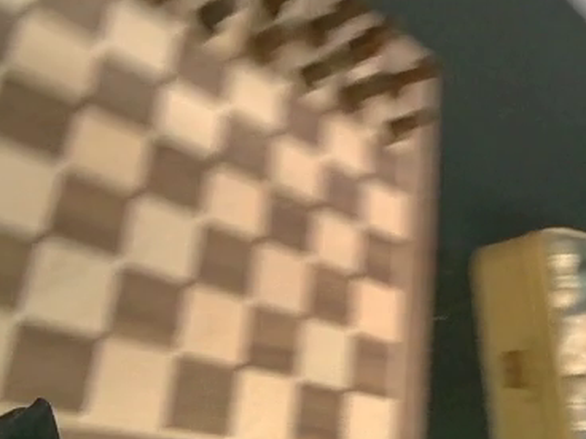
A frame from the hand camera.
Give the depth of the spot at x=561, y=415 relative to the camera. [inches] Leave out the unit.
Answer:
14.1
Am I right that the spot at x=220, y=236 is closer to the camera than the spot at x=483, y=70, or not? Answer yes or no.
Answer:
yes
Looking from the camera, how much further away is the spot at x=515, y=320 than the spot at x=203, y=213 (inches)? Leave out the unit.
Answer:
4.5
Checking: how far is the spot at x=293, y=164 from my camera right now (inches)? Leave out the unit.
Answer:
12.6
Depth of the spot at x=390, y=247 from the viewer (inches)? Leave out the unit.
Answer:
13.7
